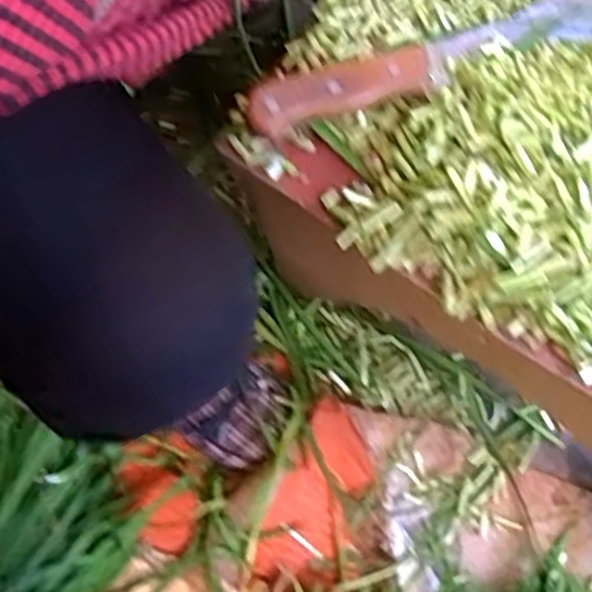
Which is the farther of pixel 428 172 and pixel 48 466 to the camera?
pixel 48 466

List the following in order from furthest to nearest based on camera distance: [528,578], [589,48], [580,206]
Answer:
[528,578]
[589,48]
[580,206]

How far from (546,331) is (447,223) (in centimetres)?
8.7

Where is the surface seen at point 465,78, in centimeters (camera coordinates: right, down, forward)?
(10.7, -13.8, 45.4)

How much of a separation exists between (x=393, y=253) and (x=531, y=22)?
0.618ft

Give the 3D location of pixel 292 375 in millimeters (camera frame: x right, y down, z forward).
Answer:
(-1, 72, 715)

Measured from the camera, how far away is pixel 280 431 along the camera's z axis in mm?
682

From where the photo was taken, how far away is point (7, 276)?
405 millimetres

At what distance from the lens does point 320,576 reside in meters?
0.683

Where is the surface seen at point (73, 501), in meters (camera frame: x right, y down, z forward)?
(-0.180, 0.168, 0.684)

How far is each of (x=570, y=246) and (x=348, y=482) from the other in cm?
33.8

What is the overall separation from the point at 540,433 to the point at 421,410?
11.6 centimetres

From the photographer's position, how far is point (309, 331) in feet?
2.465

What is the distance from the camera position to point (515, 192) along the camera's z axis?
1.393 feet

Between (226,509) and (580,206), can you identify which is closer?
(580,206)

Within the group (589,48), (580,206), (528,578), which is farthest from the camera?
(528,578)

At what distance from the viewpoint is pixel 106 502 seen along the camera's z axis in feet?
2.299

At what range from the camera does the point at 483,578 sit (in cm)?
68.1

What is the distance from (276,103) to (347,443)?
0.335 metres

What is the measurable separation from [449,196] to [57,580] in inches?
18.86

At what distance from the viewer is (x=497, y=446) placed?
2.325 ft

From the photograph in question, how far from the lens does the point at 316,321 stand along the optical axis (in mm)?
755

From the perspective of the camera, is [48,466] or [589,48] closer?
[589,48]
